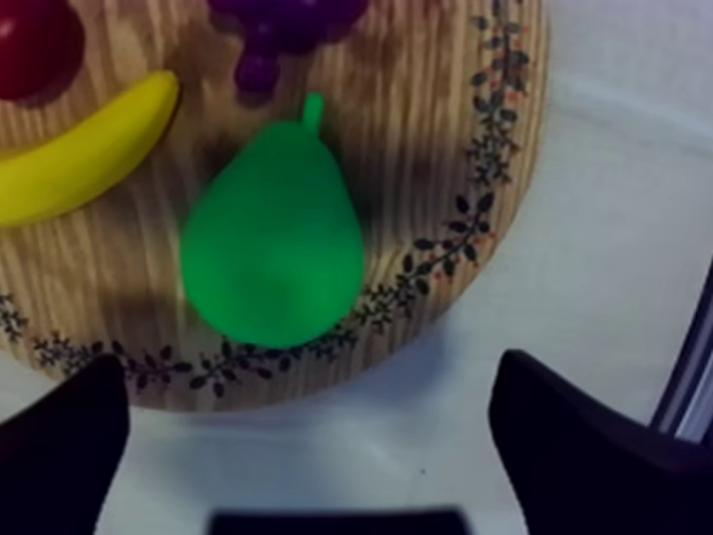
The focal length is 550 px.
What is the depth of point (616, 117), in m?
0.226
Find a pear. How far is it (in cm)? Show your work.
Location: (271, 248)
Edge pixels: (239, 151), (298, 344)
Apparent size = sqrt((298 - 239)^2 + (344 - 151)^2) = 202 px
Real size: about 7.8 cm
Depth = focal length * real size / apparent size = 550 * 7.8 / 202 = 21.2 cm
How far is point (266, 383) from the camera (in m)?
0.267
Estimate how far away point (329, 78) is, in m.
0.225
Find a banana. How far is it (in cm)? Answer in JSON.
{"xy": [24, 165], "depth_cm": 20.3}
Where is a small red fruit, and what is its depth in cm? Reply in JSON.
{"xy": [17, 43], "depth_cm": 18.0}
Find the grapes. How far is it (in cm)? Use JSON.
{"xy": [281, 29], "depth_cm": 18.2}
